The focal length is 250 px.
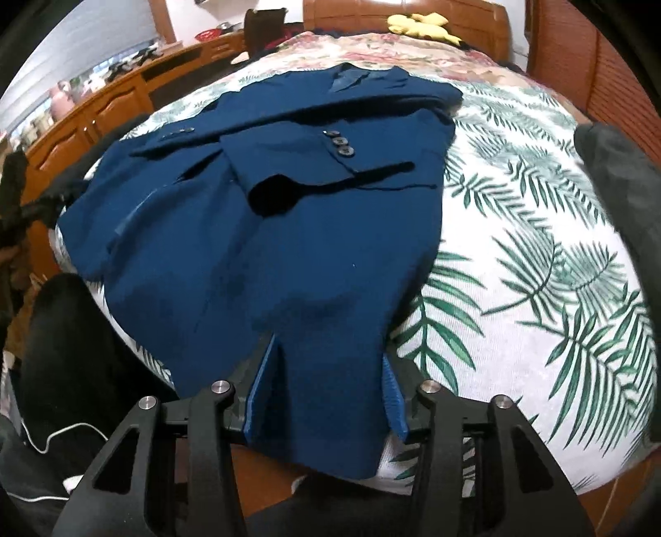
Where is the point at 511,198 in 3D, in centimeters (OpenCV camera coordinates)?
(16.6, -6.6, 17.3)

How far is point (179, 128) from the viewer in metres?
0.298

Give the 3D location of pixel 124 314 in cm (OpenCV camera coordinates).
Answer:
(-14.4, 3.0, 14.1)

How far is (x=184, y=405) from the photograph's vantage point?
66mm

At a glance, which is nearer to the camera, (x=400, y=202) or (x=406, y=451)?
(x=406, y=451)

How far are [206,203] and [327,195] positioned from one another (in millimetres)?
94

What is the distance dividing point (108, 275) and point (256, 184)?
0.139 m

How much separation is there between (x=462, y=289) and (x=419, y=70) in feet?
2.467

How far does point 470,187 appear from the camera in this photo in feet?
0.600

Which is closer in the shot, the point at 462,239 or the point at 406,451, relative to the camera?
the point at 406,451

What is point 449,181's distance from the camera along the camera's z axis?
19.2 cm

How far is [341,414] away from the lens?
9.6 centimetres

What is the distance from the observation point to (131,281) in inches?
5.72

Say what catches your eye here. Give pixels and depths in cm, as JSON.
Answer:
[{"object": "blue jacket", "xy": [289, 215], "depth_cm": 16.3}]

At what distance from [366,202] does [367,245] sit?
4.0cm

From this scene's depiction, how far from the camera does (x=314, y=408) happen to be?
100mm

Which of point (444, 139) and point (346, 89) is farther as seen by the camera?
point (346, 89)

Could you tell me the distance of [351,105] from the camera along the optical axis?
25.2cm
